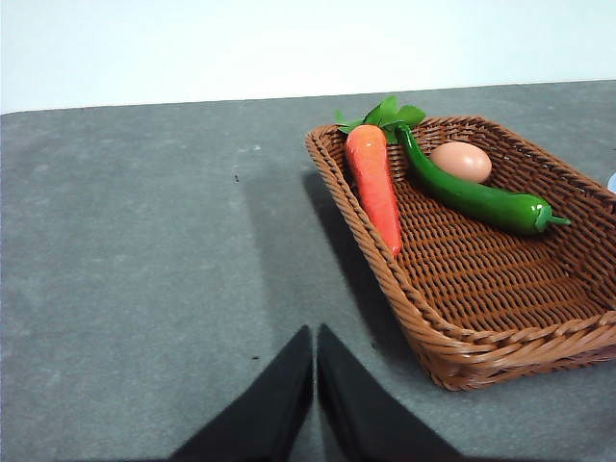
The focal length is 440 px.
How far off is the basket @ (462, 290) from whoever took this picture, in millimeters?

Approximately 307 mm.

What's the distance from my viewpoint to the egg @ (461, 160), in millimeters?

Approximately 407 mm.

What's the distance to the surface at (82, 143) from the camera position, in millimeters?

Approximately 555 mm.

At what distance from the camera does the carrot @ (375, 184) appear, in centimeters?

Approximately 35.9 cm.

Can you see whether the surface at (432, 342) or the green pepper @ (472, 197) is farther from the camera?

The green pepper @ (472, 197).

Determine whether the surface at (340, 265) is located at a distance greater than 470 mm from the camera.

No.

